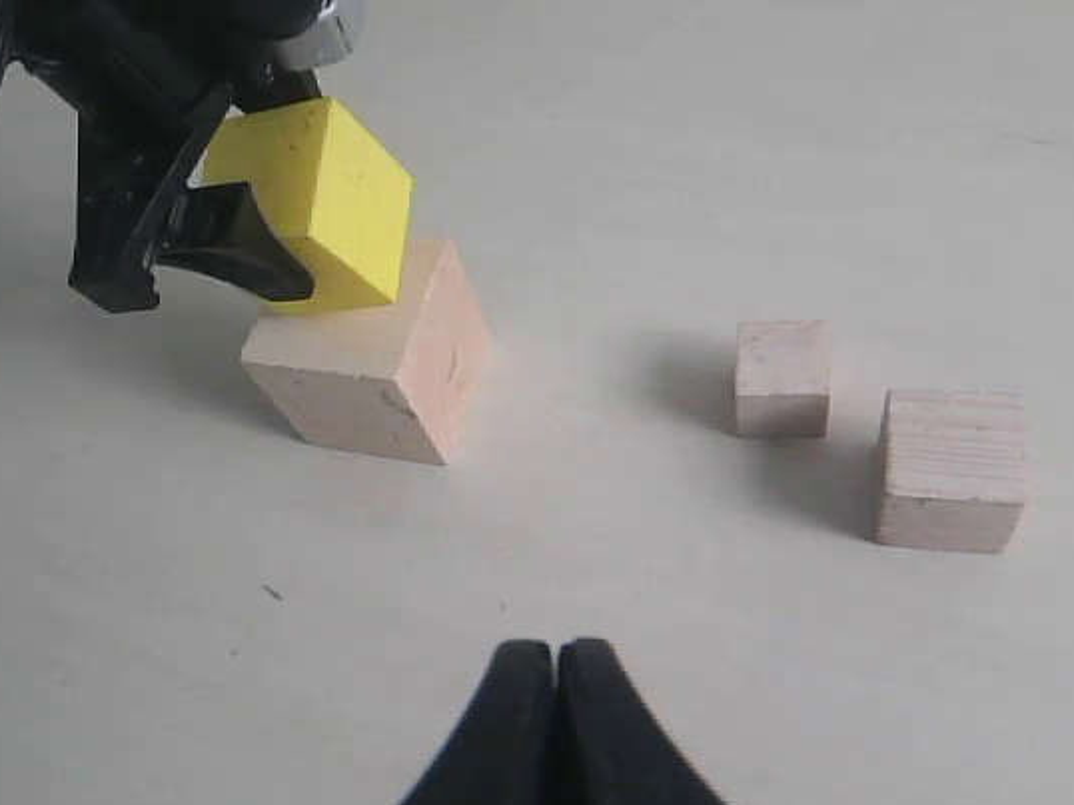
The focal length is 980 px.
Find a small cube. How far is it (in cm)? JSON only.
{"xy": [781, 376], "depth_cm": 43.3}
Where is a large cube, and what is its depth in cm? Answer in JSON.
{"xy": [370, 368], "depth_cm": 42.8}
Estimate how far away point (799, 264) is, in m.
0.507
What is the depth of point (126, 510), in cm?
52.1
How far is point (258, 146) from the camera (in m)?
0.386
